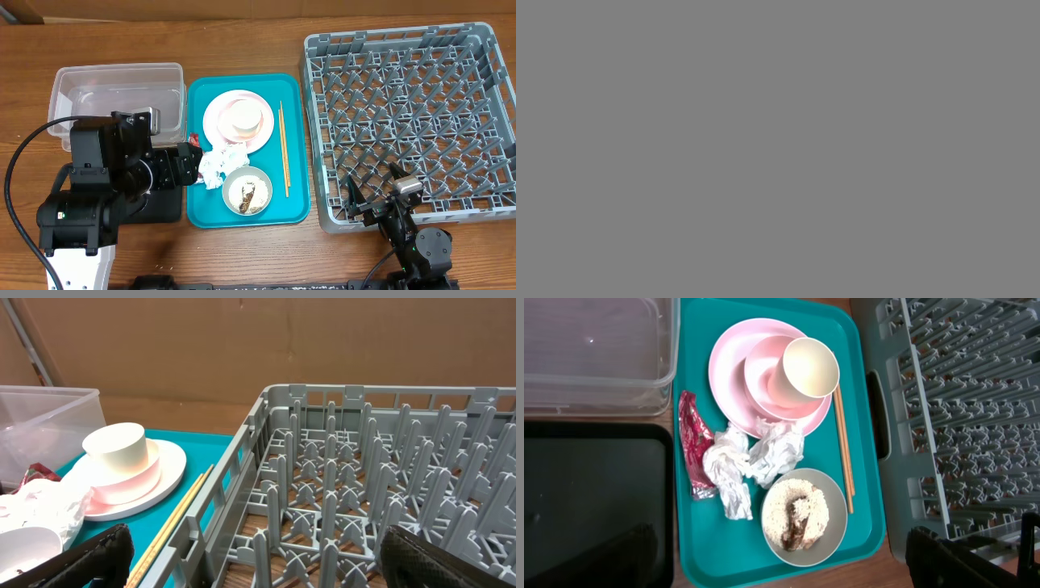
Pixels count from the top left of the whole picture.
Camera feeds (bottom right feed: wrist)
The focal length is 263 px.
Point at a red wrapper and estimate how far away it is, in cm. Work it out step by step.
Pixel: (692, 436)
Edges: (693, 393), (702, 497)
Apparent span = sqrt((702 - 693)^2 + (497 - 393)^2) = 104 px
Actual span ≈ 13.0 cm
Depth = focal length * actual span / apparent span = 263 * 13.0 / 104 = 32.9 cm
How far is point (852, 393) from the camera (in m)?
0.446
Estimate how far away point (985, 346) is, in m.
0.535
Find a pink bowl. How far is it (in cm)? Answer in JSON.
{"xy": [762, 375], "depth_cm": 37.8}
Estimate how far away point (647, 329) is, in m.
0.339
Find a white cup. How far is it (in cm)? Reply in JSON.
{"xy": [811, 366], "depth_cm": 32.5}
